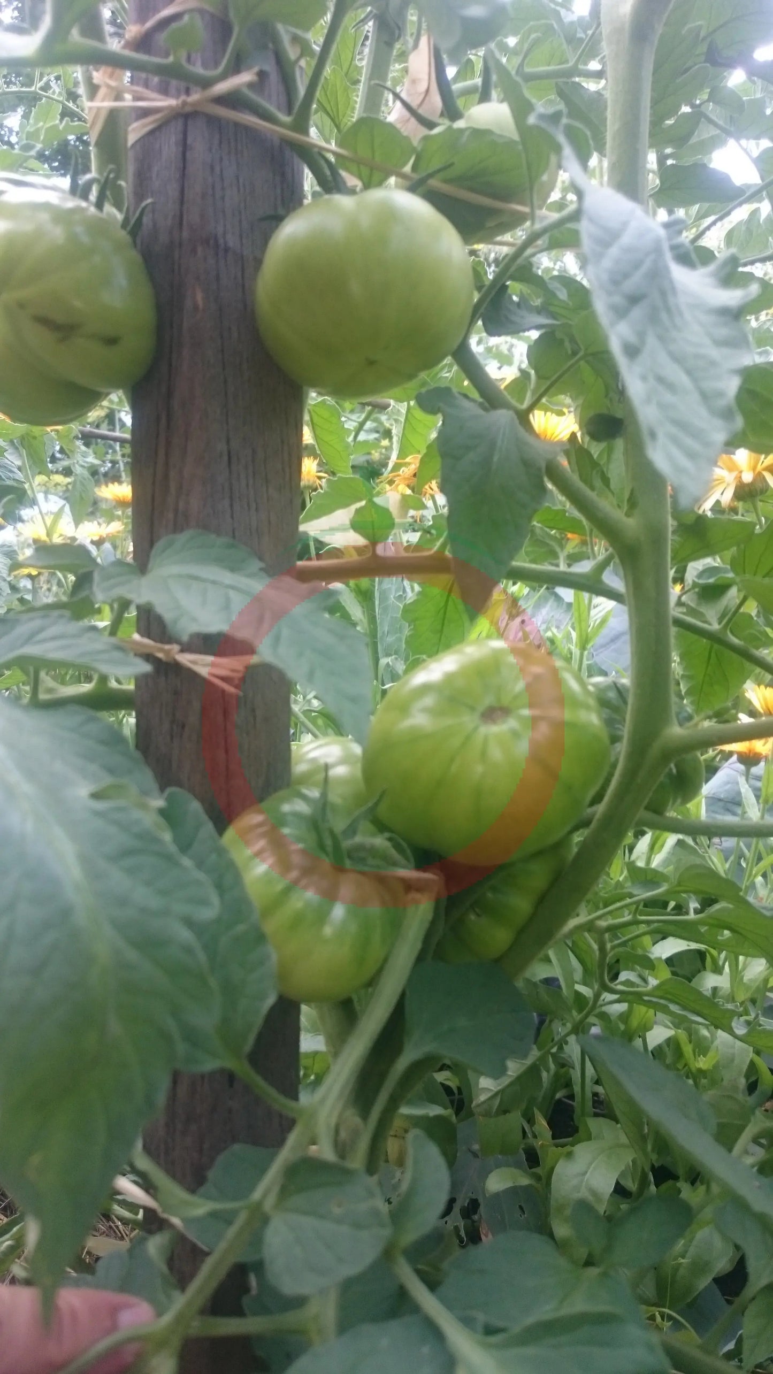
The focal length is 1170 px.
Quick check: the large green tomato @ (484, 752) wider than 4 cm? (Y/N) Y.
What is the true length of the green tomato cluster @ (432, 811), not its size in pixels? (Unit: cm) About 14.5 cm.
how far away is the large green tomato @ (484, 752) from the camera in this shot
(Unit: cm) About 40.9 cm.
